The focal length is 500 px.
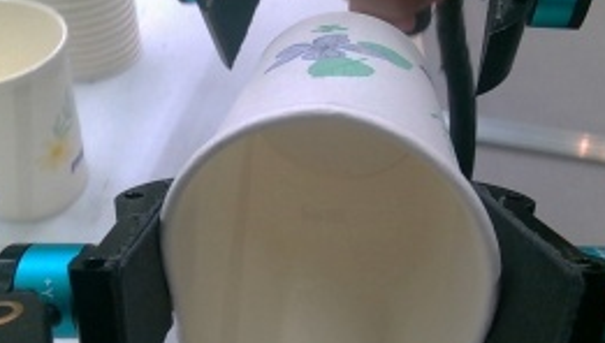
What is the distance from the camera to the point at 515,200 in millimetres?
93

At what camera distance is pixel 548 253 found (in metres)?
0.08

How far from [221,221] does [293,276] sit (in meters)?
0.02

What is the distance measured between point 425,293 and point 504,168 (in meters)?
1.12

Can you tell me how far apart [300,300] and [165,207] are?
0.03 meters

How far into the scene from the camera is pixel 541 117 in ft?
4.13

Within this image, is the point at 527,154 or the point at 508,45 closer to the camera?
the point at 508,45

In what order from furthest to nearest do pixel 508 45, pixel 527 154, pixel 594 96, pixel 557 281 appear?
pixel 594 96, pixel 527 154, pixel 508 45, pixel 557 281

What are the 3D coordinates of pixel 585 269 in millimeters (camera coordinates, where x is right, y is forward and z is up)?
(39, 70, -14)

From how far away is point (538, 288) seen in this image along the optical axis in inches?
3.05

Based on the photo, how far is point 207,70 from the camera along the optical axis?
33.3 centimetres

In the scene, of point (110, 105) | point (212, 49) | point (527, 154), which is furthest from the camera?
point (527, 154)

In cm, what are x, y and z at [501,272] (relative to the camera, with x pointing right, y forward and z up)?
(3.4, 8.7, -1.7)

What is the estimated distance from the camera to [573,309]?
71 mm

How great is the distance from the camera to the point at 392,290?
8.8cm

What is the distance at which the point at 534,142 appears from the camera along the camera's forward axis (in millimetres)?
1192

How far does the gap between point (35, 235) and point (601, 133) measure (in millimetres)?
1309

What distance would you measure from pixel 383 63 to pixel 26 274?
7.3 centimetres

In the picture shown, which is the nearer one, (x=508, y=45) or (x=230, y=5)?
(x=508, y=45)

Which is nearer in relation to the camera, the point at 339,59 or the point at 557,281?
the point at 557,281

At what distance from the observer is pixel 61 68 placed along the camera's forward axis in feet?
0.66

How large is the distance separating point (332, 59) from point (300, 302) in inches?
1.78

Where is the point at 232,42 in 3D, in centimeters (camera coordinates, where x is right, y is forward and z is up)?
(-2.2, 16.2, 4.1)
